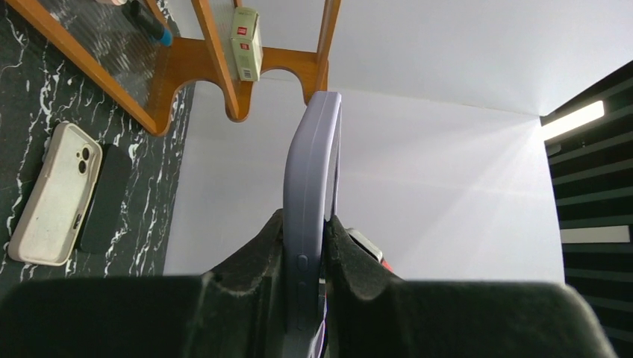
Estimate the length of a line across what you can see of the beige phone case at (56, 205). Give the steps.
True span ≈ 15.2 cm
Edge pixels: (34, 262), (86, 133)
Span in pixels = √((86 − 34)² + (262 − 133)²) = 139 px
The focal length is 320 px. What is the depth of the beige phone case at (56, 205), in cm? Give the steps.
Distance = focal length × true span ÷ span in pixels = 320 × 15.2 ÷ 139 = 35.0 cm
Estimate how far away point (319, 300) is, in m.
0.098
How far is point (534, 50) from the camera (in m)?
0.675
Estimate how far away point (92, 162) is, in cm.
40.6
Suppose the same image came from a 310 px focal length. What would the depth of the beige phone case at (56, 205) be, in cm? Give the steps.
Distance = focal length × true span ÷ span in pixels = 310 × 15.2 ÷ 139 = 33.9 cm
